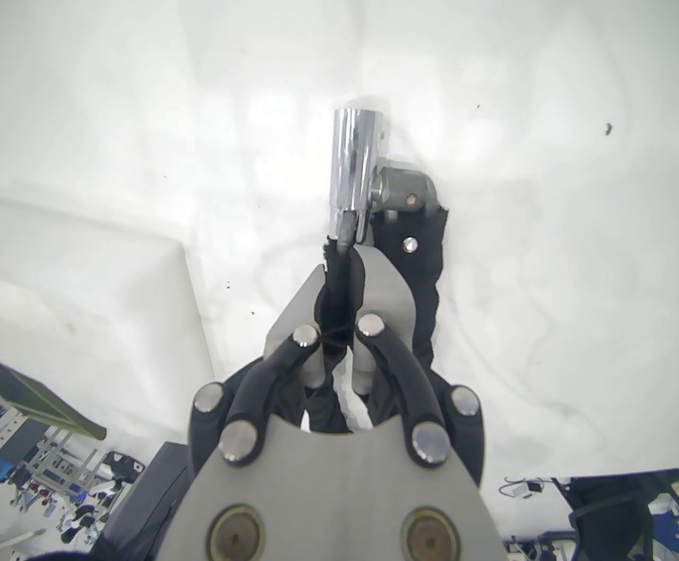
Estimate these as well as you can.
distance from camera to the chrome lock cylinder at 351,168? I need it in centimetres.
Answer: Approximately 9.1 cm.
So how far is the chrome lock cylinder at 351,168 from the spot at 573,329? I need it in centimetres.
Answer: Approximately 15.9 cm.
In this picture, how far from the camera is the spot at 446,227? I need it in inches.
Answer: 4.7 in or so.
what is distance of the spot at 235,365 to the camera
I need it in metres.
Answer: It's about 0.222 m away.
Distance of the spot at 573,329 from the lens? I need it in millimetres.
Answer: It's roughly 141 mm from the lens.
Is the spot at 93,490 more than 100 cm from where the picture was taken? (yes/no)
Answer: yes
